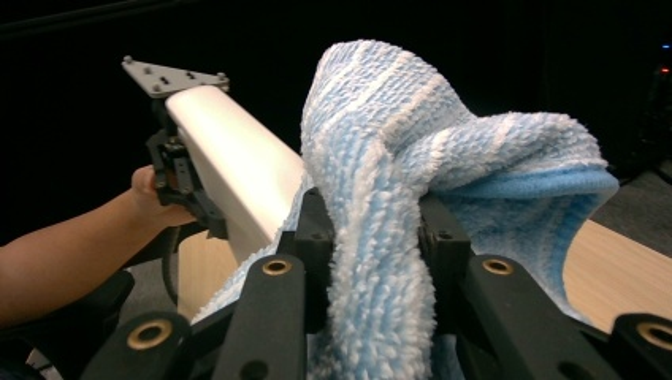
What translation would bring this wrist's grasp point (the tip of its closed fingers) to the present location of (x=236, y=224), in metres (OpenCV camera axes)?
(-0.069, 0.012, 0.101)

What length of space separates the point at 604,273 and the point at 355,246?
0.480 meters

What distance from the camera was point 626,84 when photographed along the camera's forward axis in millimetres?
1405

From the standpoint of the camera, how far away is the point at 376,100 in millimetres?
95

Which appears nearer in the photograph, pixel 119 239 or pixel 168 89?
pixel 168 89

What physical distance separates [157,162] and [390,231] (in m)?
0.261

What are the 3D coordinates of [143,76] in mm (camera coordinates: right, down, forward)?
(-156, -93, 280)

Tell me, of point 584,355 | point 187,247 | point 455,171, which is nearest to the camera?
point 584,355

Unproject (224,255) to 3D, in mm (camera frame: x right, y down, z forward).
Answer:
(-191, 112, 594)

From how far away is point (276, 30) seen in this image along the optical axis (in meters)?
1.215

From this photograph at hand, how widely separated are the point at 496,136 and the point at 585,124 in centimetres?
180.3

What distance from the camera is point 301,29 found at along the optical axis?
4.092 ft

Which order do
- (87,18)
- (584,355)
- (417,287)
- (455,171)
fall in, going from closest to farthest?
(584,355) < (417,287) < (455,171) < (87,18)

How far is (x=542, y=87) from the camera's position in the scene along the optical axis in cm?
151.2

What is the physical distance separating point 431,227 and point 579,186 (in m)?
0.045

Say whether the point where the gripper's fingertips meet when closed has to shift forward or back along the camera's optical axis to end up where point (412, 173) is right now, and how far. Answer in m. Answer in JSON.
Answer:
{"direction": "back", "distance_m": 0.020}

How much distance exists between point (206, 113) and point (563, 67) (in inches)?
65.94

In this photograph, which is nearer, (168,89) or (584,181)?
(584,181)

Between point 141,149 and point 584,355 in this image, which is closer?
point 584,355

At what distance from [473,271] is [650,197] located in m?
1.918

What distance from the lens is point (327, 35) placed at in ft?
4.261

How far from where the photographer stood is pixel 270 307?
61 millimetres

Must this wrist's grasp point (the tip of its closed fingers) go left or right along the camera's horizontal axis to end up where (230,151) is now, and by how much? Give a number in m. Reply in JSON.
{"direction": "left", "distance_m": 0.068}

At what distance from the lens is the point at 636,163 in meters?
1.507

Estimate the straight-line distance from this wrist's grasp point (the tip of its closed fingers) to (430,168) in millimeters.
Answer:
30

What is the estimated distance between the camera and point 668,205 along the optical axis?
140.5 cm

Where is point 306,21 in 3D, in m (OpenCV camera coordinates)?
(-0.101, -0.615, 1.242)
